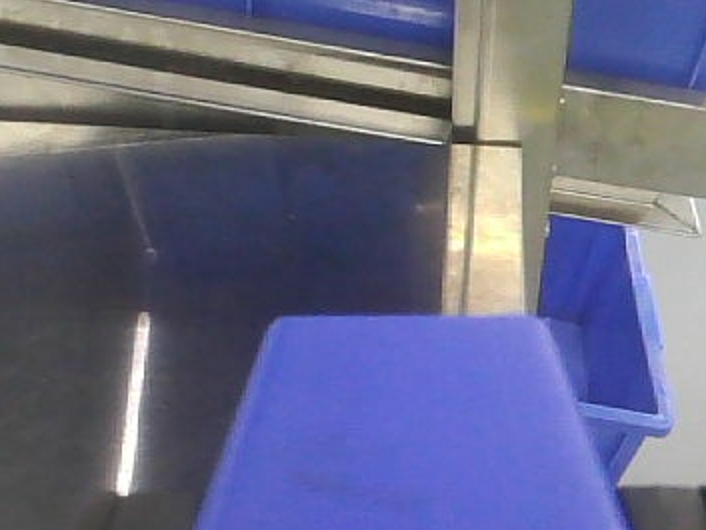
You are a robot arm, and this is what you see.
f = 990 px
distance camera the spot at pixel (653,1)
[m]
0.655 m
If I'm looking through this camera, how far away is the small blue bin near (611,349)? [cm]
122.3 cm
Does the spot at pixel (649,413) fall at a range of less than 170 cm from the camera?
Yes
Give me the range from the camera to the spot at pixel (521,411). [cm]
10.4 cm
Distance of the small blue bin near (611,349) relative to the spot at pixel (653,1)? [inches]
25.4 in
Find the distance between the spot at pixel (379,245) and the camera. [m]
0.561 m
